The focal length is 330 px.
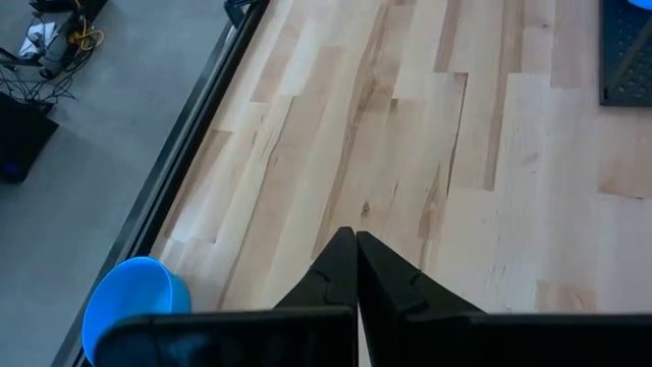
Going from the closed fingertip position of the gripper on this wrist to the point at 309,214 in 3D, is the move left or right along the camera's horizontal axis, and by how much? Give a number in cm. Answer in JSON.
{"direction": "left", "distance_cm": 3.4}

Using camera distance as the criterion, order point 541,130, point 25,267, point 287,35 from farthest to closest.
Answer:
point 25,267
point 287,35
point 541,130

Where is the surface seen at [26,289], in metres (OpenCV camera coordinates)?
(-1.657, 0.561, 1.793)

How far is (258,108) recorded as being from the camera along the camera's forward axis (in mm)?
496

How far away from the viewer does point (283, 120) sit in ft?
1.542

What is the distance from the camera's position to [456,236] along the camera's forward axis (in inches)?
13.10

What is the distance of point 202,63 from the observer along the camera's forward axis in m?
2.140

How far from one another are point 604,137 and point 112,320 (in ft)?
1.901

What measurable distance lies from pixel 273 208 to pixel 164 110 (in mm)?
1978

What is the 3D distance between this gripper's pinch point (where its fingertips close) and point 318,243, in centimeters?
27.1

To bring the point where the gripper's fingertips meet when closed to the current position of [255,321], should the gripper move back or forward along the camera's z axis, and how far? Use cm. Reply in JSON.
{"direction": "back", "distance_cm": 7.4}

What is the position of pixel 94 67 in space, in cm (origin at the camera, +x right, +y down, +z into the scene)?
(-182.6, -92.6, 254.0)

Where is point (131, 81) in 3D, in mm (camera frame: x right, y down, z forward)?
(-1390, -746, 2308)

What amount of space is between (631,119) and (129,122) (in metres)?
2.425

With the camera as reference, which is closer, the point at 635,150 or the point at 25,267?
the point at 635,150

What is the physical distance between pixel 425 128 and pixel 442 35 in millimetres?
152

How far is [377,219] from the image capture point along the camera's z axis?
0.366 m

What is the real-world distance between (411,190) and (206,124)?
330 mm

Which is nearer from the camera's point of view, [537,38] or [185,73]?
[537,38]

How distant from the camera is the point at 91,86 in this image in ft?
8.000

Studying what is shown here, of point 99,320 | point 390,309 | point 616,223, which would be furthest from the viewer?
point 99,320

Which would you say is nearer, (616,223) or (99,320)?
(616,223)

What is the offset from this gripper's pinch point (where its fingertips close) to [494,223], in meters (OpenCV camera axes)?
(0.155, 0.018, 0.217)

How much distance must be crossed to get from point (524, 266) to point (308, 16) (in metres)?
0.487

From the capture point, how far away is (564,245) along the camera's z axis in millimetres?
300

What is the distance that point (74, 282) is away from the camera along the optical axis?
171.5cm

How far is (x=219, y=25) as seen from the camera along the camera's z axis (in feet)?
7.380
